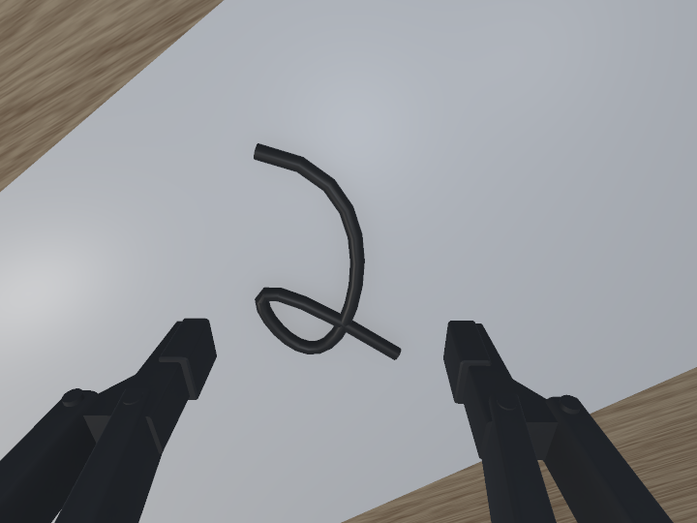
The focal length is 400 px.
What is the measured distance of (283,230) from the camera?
17.3 centimetres

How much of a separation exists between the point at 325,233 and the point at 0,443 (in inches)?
8.65

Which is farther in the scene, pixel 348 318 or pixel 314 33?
pixel 348 318

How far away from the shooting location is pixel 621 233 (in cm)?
17.0

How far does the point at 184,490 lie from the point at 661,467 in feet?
0.87

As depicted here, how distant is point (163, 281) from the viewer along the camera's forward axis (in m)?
0.18

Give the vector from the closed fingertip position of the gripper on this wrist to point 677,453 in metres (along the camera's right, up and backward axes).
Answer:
(0.182, -0.077, -0.083)

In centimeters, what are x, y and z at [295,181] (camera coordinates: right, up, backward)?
(-2.2, 3.3, -16.5)

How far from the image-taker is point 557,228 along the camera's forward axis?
17.0 cm

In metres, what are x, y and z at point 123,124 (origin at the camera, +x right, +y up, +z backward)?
(-0.088, 0.054, -0.159)

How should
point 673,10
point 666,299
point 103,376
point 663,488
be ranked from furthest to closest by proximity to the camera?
point 663,488 → point 103,376 → point 666,299 → point 673,10

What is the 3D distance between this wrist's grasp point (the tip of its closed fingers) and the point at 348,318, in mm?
48

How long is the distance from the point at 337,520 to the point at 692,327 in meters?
0.21

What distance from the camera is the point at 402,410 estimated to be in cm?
20.7

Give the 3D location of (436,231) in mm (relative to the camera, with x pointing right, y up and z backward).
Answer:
(37, 13, -172)

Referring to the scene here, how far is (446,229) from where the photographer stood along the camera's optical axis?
171 mm

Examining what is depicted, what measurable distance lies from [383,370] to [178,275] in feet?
0.35

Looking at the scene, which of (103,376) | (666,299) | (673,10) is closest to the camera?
(673,10)

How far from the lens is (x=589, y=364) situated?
194mm

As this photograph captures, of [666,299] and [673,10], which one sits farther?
[666,299]

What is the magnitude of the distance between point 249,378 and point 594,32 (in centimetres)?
20.4

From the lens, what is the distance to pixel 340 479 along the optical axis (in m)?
0.23

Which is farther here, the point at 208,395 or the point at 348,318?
the point at 208,395

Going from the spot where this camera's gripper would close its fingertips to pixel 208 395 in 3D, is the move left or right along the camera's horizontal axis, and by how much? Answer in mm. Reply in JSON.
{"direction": "left", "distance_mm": 65}

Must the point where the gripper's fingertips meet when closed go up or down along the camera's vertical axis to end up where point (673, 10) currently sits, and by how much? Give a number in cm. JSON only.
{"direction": "up", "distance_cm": 11.3}

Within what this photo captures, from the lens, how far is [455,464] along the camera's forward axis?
220 mm

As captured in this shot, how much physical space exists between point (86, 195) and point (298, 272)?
9.4 centimetres
